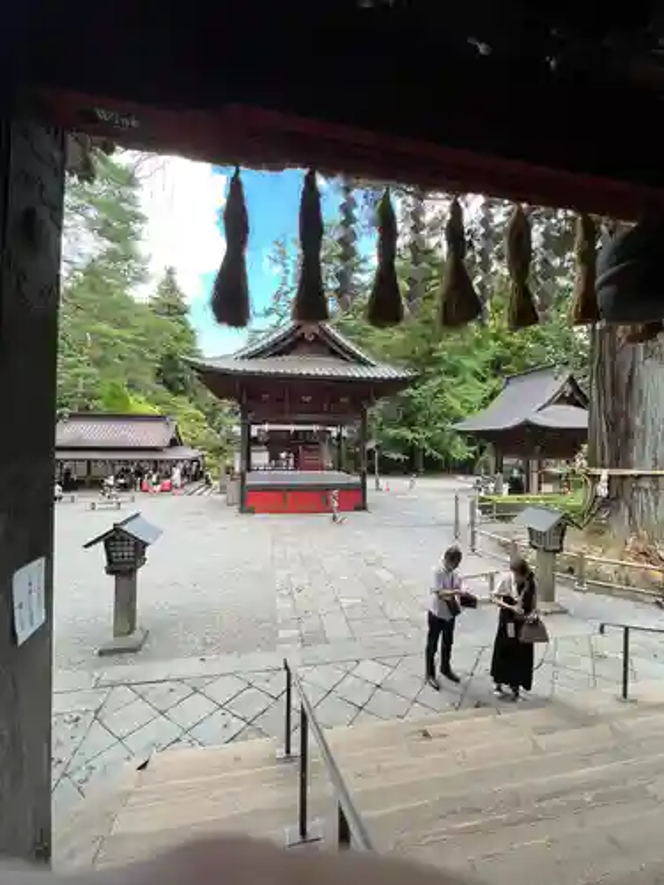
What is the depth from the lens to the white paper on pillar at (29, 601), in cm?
153.8
